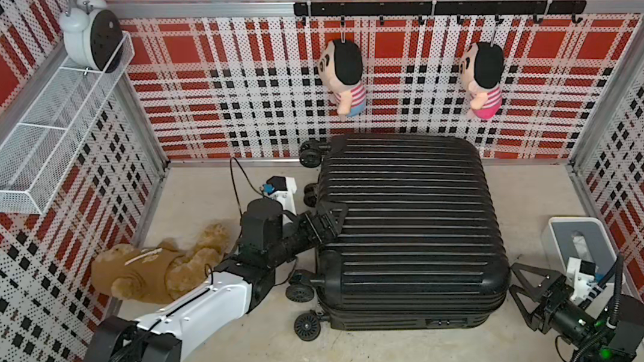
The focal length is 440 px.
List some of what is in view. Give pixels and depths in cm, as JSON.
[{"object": "hanging doll blue shorts", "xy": [340, 62], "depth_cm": 93.8}, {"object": "white alarm clock", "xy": [94, 36], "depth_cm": 78.9}, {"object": "white wire mesh shelf", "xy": [28, 170], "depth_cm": 70.4}]
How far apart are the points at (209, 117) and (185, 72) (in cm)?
14.7
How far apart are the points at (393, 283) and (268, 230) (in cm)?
23.3
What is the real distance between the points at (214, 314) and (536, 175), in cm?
97.9
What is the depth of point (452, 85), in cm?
111.1
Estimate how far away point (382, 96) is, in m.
1.14
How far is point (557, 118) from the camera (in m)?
1.18
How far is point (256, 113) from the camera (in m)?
1.17
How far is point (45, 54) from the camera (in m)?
0.82
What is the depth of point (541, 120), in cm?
118.7
